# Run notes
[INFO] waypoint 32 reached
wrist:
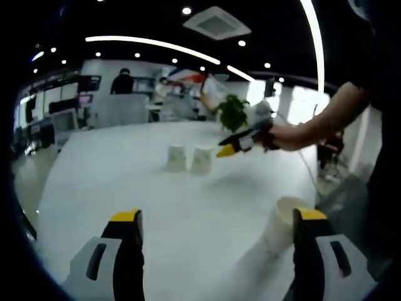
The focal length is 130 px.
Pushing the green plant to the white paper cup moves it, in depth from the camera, closer
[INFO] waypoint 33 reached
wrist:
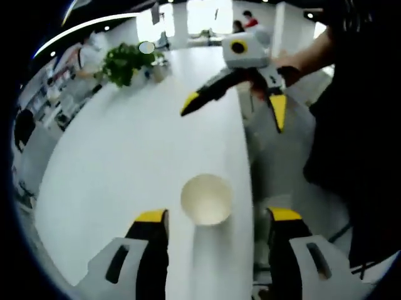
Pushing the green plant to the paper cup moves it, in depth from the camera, closer
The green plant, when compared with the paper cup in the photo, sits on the left.
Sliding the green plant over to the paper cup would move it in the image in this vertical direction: down.
